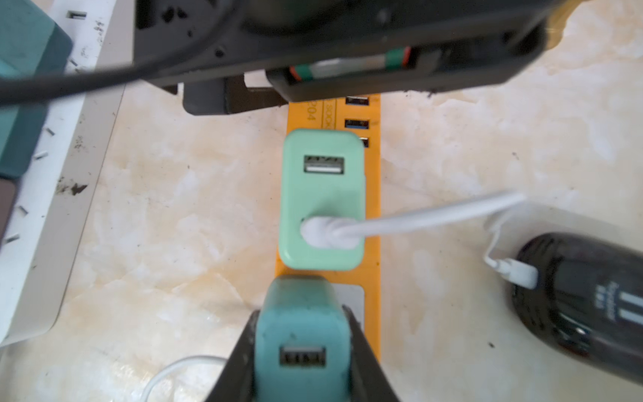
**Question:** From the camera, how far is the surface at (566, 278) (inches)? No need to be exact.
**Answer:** 5 in

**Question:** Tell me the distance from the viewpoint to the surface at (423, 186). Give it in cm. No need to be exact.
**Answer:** 16 cm

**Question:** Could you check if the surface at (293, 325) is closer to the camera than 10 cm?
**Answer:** yes

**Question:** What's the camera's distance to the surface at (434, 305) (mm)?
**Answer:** 151 mm

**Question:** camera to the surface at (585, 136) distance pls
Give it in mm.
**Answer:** 175 mm

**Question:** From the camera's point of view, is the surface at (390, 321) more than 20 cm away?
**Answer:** no

